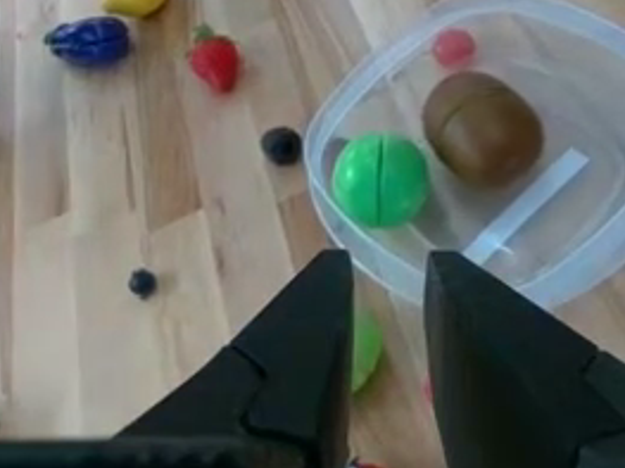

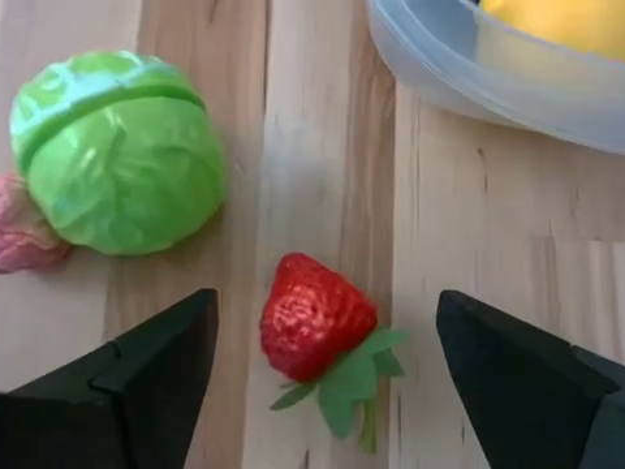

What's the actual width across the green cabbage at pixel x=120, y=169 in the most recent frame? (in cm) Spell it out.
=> Four centimetres.
